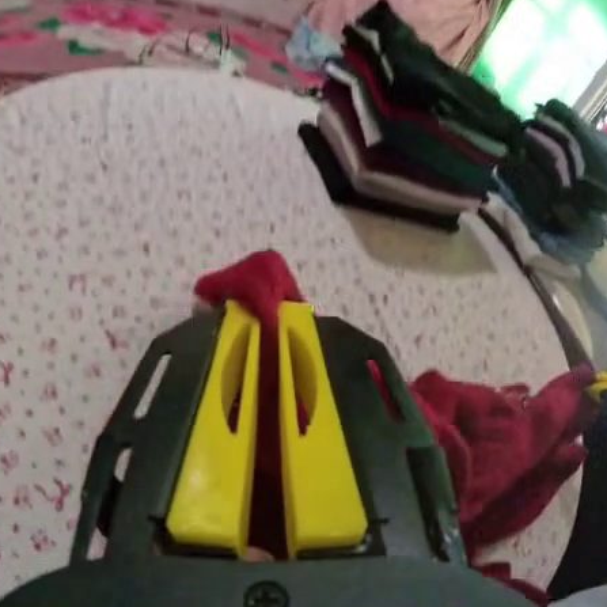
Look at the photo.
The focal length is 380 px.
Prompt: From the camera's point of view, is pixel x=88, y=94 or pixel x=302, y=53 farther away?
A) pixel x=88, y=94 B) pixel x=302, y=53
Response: B)

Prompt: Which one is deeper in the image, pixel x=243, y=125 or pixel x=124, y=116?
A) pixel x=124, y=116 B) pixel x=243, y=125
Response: B)

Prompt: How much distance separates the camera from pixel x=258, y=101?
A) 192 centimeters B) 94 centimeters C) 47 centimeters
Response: B)

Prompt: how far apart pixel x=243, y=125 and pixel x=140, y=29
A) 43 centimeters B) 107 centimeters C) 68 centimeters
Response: B)

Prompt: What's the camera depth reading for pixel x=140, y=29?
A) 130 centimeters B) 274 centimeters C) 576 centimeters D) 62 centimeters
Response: A)

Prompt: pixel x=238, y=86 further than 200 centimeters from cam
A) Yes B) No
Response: B)

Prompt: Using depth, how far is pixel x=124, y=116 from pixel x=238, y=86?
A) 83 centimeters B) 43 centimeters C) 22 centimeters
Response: B)

